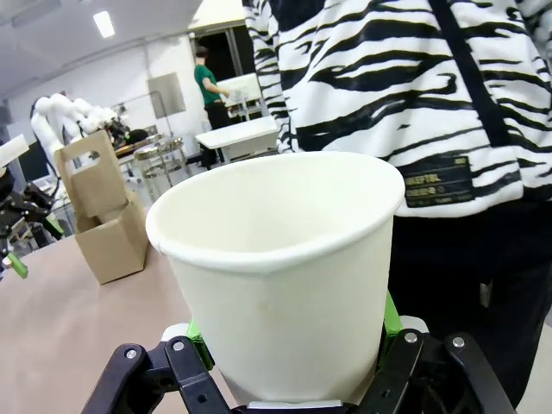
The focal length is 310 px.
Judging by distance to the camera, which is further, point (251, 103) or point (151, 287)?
point (251, 103)

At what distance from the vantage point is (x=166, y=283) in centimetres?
41.4

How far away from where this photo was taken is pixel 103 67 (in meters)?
5.093

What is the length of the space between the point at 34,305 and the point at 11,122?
6.668 m

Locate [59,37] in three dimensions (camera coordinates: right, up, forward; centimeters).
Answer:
(-327.0, 265.2, 334.9)

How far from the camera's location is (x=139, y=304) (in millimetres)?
379

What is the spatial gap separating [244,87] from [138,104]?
237.8 cm

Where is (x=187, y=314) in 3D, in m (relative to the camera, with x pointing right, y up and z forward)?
(-0.104, -0.117, 0.345)

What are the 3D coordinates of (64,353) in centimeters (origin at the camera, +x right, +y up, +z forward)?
(-26.8, -17.6, 30.4)

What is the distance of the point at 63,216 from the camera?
5.761 feet

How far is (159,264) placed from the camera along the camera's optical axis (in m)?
0.472

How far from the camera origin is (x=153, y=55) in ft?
17.679

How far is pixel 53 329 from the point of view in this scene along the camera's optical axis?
35.3 cm

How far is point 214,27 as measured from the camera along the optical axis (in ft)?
18.068

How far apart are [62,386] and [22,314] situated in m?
0.257

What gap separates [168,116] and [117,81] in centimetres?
130.6

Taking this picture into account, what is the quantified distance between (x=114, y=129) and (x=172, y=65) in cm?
449.8

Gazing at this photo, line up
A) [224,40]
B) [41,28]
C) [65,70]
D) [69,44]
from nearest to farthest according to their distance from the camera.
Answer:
[41,28] → [69,44] → [65,70] → [224,40]

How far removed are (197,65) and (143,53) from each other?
7.670ft

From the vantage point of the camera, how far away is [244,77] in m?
4.791

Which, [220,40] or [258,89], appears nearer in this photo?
[258,89]

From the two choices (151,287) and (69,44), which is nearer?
(151,287)

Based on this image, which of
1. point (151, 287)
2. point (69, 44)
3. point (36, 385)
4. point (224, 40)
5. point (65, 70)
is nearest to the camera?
point (36, 385)
